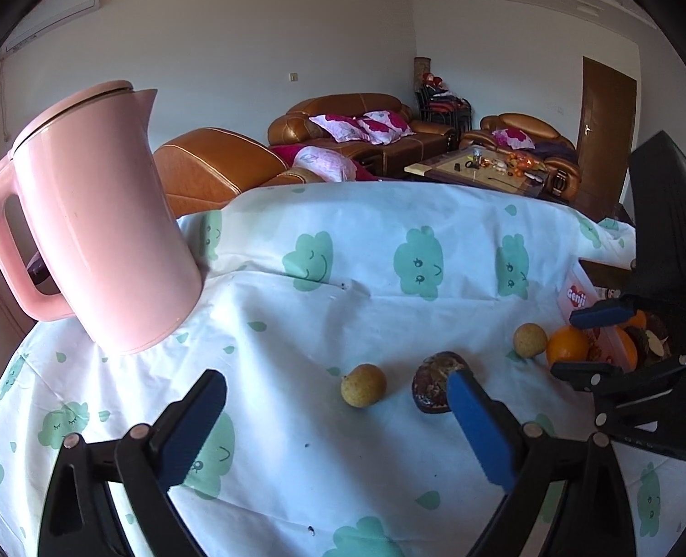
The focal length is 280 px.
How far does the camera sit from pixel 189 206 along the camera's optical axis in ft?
3.712

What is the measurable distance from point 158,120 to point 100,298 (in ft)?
6.931

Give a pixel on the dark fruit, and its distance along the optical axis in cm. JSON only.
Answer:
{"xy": [435, 379], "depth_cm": 14.6}

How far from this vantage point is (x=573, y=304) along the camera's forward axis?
0.603 feet

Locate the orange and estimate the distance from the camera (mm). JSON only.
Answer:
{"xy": [567, 344], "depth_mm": 146}

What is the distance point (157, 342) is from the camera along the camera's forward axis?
19.8 centimetres

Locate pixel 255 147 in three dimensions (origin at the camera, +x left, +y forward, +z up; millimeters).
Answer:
(351, 1005, 537)

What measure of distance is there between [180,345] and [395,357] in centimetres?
16.9

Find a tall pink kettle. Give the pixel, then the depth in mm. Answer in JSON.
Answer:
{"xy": [102, 228], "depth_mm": 143}

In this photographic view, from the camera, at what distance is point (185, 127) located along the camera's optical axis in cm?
167.2

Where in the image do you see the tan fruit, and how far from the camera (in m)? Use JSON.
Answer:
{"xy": [364, 385], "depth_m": 0.146}

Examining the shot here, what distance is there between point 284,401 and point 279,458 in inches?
1.42

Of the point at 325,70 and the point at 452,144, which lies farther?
the point at 452,144

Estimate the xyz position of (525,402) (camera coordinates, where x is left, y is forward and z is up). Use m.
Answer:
(-0.123, 0.143, -0.080)

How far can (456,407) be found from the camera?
9.5 centimetres

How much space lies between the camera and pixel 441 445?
0.131 m

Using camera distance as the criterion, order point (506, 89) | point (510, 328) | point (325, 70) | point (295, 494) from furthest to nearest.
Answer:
point (506, 89) > point (325, 70) > point (510, 328) > point (295, 494)

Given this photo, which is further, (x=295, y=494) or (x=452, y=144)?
(x=452, y=144)

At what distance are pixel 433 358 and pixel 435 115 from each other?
4.139m

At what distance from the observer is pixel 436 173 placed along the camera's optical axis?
1.468 meters

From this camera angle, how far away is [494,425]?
6.6 centimetres
